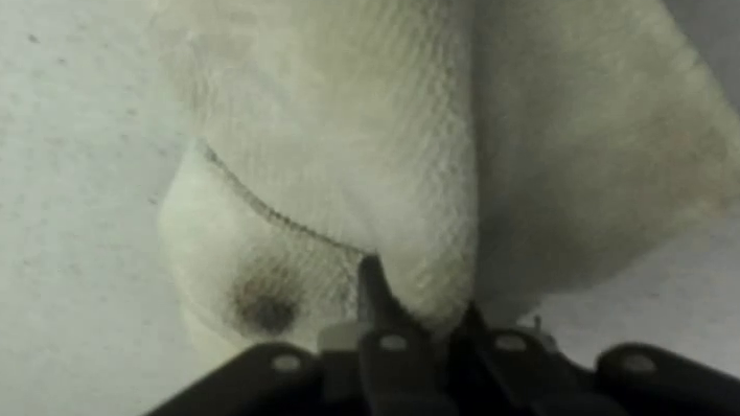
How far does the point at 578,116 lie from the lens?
0.17 m

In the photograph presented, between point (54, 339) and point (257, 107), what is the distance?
20.6 centimetres

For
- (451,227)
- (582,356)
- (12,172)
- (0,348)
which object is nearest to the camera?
(451,227)

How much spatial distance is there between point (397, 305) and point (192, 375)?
0.21 meters

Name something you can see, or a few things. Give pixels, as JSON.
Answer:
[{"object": "towel", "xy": [359, 63]}]

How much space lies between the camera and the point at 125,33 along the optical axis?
0.21m

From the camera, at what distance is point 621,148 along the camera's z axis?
0.17 m

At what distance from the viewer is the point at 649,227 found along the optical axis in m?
0.19

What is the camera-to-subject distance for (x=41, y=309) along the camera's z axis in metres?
0.30

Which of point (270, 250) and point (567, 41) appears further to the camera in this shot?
point (270, 250)

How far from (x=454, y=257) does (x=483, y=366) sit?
23 mm

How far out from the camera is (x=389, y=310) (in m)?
0.14

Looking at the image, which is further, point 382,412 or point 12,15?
point 12,15

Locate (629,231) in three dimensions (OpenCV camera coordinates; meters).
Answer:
(0.059, 0.005, 0.188)

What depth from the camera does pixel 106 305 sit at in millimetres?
300

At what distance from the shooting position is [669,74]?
0.534 feet

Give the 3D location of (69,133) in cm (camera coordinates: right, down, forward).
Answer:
(-9.6, -2.4, 23.6)
